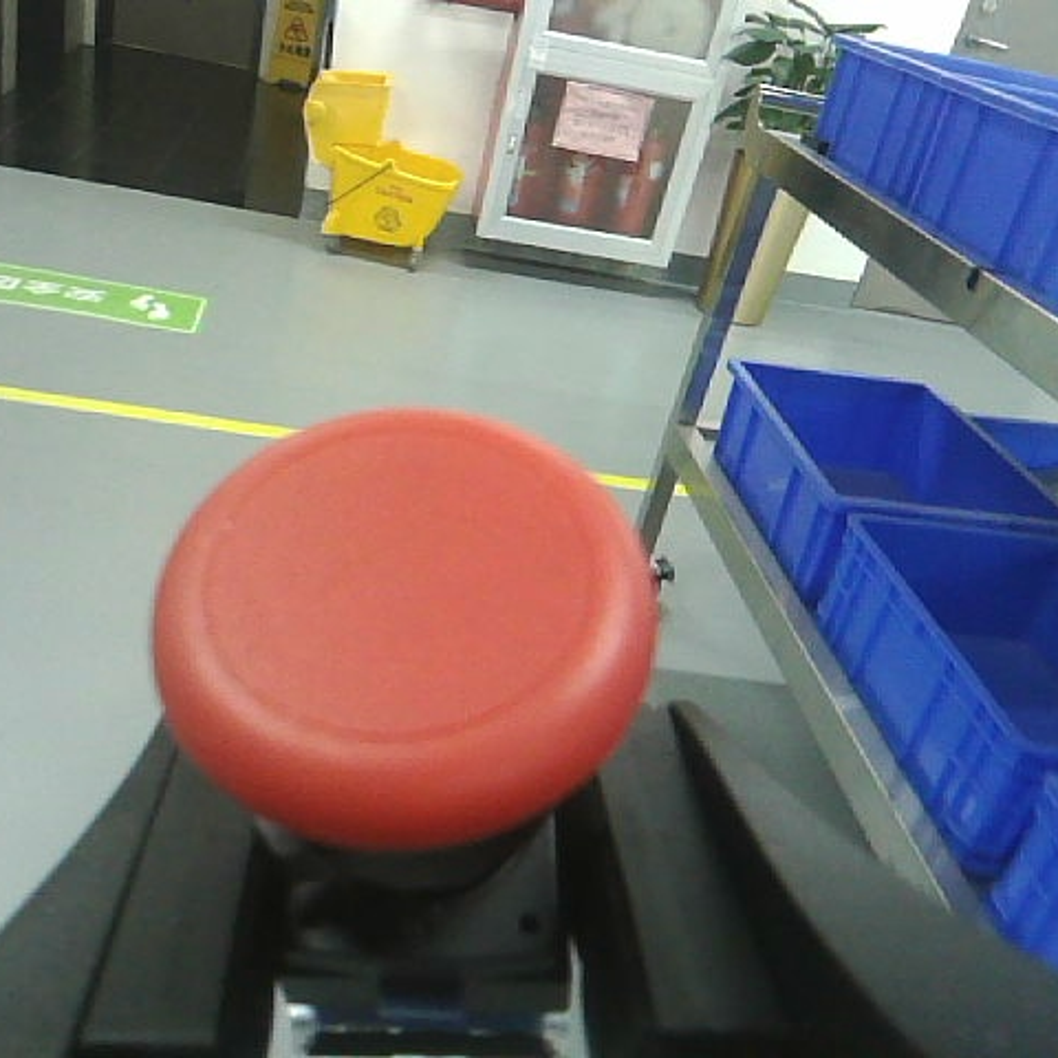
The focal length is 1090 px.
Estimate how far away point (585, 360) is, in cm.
323.8
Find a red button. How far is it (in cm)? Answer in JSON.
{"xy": [408, 600], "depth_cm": 8.4}
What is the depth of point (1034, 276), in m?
1.070
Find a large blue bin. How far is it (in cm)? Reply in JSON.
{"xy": [981, 640], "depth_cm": 144.8}
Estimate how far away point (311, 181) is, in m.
3.898
